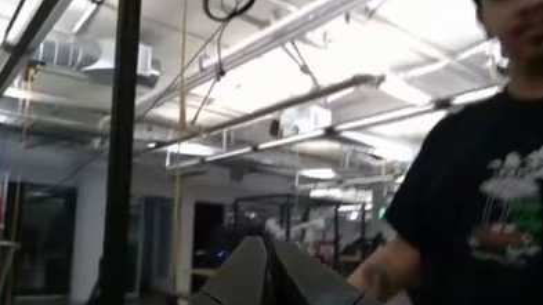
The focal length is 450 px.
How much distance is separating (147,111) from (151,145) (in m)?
0.650

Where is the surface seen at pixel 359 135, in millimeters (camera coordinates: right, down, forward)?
(932, -170, 4904)

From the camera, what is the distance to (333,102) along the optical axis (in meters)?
4.739

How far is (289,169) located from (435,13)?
2.435 metres

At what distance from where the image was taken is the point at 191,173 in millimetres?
5133

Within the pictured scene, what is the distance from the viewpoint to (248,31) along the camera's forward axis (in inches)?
143.83

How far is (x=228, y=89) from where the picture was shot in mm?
4512

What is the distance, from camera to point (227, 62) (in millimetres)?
3717

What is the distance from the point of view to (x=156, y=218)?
4.912 meters

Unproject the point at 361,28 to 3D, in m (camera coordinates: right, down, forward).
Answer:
(0.673, -0.940, 3.543)

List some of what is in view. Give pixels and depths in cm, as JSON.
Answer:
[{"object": "black T-shirt", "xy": [536, 209], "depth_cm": 60.0}]

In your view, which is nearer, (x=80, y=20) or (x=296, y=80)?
(x=80, y=20)

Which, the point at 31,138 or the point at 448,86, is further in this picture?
the point at 31,138

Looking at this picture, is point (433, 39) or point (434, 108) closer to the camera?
point (433, 39)

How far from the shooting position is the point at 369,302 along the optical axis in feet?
0.235

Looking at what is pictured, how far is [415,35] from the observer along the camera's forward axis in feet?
11.959

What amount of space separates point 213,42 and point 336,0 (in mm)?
1235

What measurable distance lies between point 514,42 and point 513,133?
0.420ft
